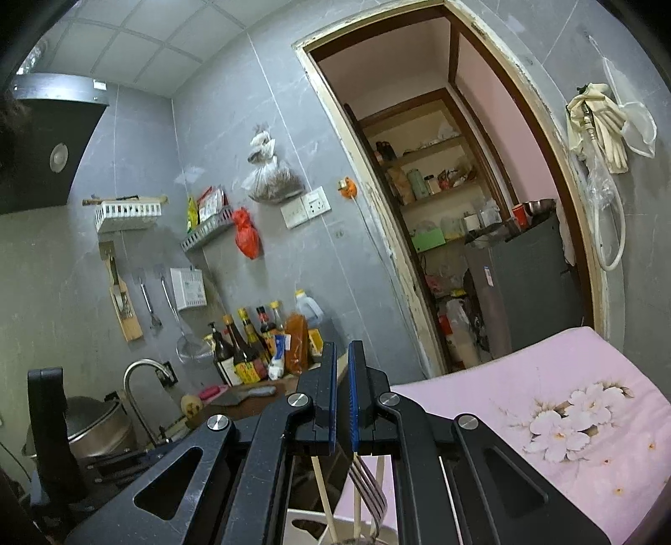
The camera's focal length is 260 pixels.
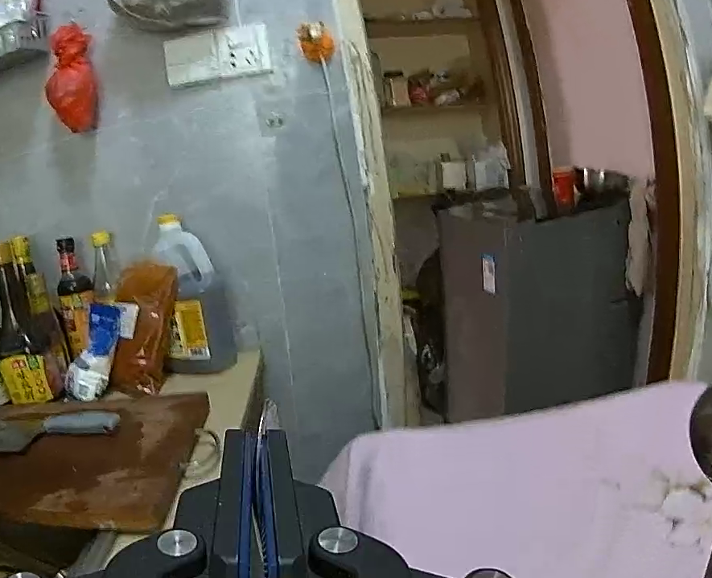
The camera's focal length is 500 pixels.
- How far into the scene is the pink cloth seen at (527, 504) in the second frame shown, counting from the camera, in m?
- around 0.40 m
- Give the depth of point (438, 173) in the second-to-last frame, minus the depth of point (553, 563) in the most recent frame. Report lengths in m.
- 1.54 m
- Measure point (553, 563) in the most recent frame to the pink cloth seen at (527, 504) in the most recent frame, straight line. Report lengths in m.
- around 0.08 m
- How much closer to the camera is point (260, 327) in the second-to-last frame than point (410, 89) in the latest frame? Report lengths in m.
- 1.04 m
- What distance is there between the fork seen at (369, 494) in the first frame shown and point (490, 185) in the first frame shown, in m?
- around 2.11 m
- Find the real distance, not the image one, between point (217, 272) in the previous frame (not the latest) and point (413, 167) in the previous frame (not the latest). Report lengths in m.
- around 1.72 m
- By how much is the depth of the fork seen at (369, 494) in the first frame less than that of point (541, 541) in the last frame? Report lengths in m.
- 0.24 m
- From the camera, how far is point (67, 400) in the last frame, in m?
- around 0.63 m
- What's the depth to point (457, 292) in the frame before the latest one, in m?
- around 1.79 m
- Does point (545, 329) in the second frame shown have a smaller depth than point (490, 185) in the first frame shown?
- yes
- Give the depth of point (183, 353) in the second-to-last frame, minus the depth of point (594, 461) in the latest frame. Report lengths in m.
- 0.34 m
